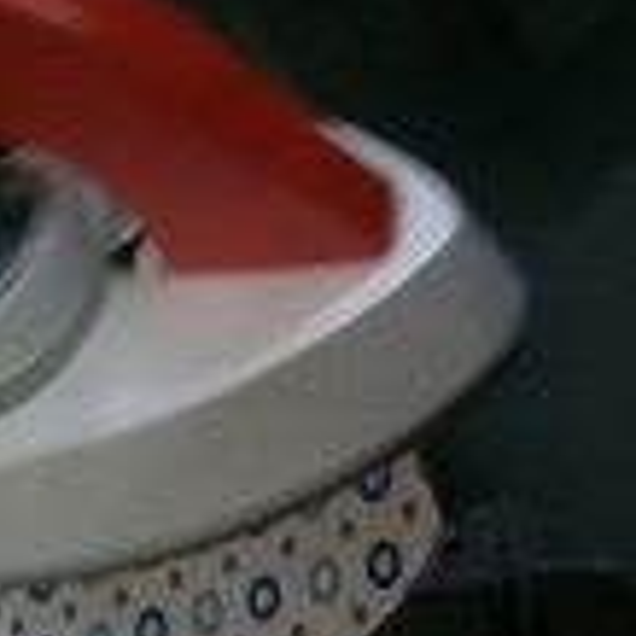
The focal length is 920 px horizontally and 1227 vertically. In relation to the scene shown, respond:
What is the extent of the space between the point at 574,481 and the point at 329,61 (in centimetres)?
11.2

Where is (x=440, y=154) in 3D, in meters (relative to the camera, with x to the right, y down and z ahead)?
(0.033, -0.032, 0.243)

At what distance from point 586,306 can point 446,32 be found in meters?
0.070

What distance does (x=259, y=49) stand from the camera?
0.896ft

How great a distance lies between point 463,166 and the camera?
0.787 feet

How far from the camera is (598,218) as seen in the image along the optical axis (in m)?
0.223

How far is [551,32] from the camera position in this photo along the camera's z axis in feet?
0.785

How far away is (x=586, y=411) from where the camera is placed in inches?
8.41

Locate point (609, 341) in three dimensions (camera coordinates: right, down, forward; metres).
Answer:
(0.070, 0.004, 0.215)

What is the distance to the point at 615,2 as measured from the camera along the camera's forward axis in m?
0.234

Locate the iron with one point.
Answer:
(177, 370)

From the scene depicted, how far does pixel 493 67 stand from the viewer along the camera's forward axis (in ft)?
0.798

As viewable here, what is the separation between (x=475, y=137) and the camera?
0.790ft
